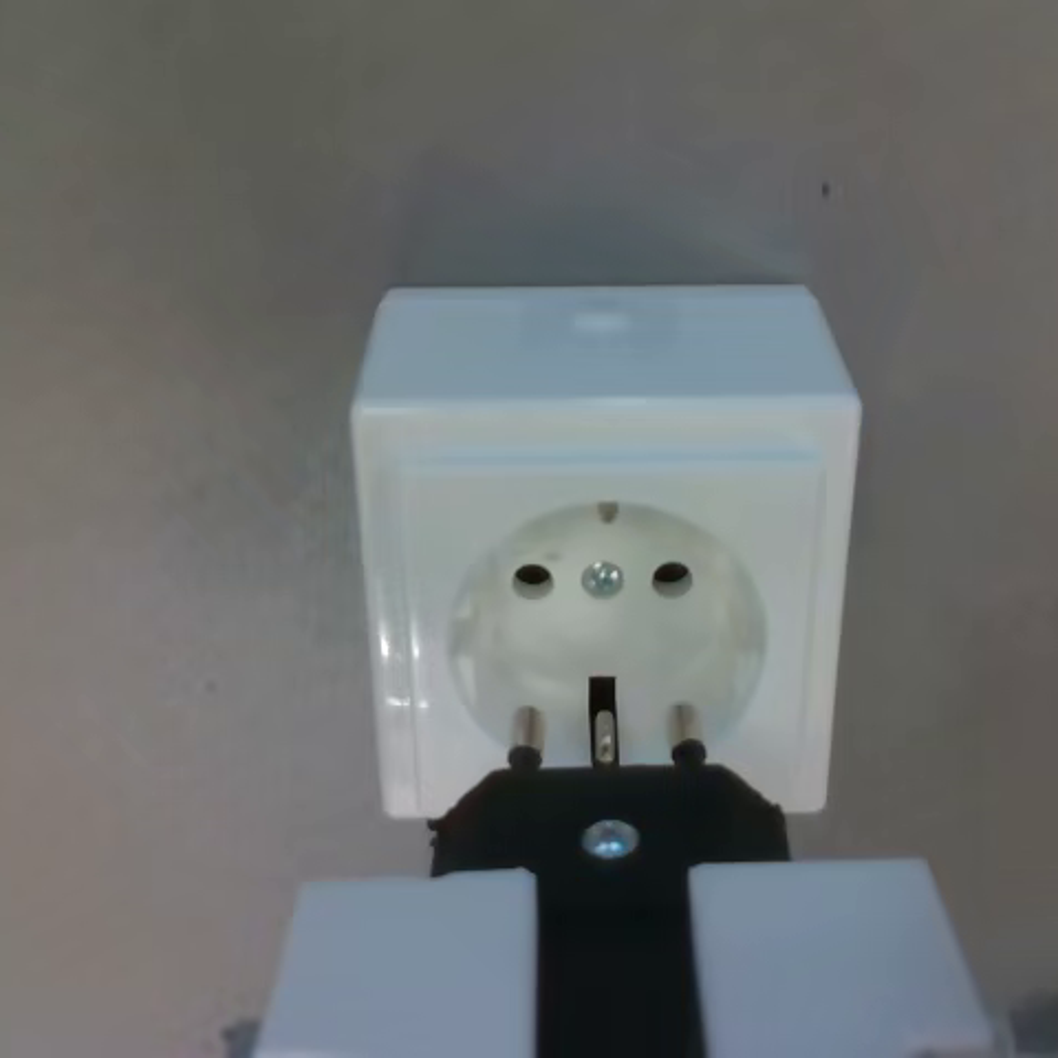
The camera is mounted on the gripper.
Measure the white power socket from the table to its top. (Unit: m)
It stands 0.052 m high.
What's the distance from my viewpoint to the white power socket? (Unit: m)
Somewhere near 0.154 m.
